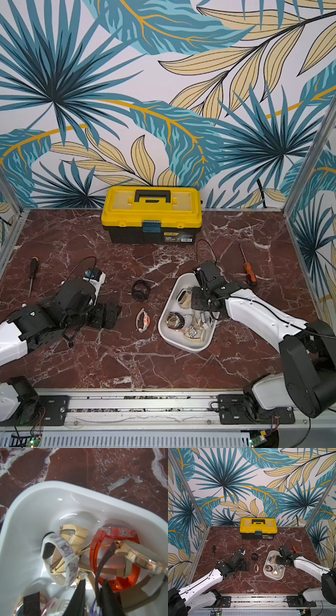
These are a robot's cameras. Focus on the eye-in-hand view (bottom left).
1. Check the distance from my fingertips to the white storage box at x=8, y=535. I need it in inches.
approximately 3.9 in
